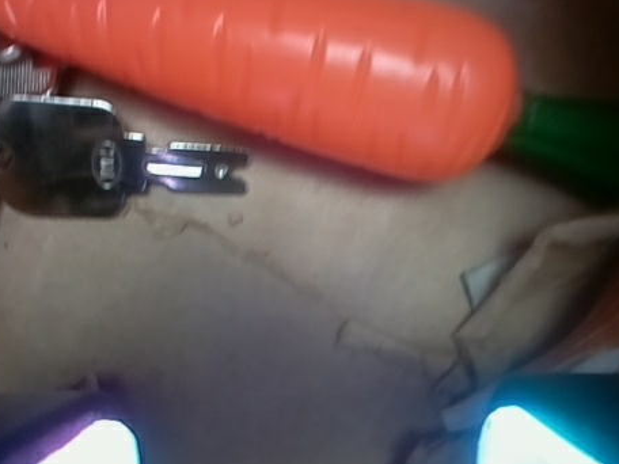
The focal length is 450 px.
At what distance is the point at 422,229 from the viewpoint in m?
0.09

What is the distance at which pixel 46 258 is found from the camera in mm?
88

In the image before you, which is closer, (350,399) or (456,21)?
(456,21)

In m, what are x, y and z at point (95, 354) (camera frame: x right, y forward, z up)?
(-0.045, 0.089, -0.026)

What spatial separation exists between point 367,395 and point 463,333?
0.080 ft

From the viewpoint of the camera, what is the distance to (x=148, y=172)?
8.7 centimetres

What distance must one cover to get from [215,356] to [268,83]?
56mm

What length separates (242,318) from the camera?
9.2 centimetres

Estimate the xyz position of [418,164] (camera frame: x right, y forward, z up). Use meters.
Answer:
(0.017, 0.073, 0.011)

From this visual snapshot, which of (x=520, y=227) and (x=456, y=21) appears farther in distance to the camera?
(x=520, y=227)

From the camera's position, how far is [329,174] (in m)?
0.09

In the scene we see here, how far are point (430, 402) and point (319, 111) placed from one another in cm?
6.6

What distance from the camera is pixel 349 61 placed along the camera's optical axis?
66 millimetres

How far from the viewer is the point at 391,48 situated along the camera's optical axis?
66 mm

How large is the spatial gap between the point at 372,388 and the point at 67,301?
67 millimetres

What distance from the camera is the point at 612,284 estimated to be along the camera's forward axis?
0.09 metres

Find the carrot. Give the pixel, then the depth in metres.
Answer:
(269, 67), 0.066 metres
